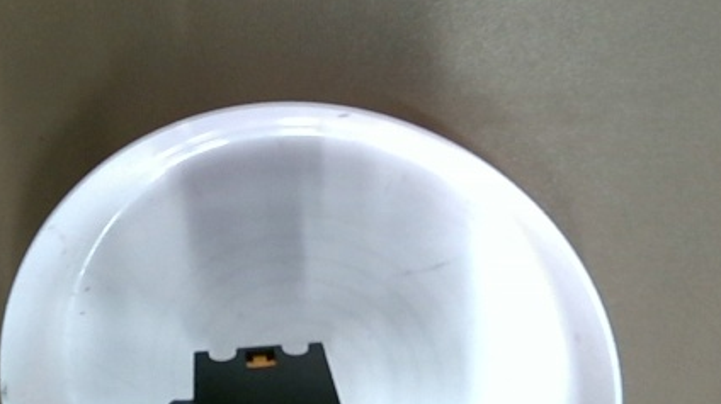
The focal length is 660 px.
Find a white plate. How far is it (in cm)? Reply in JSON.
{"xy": [271, 223], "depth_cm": 19.9}
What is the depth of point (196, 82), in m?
0.196
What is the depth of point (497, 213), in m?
0.184
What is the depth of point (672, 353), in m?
0.199
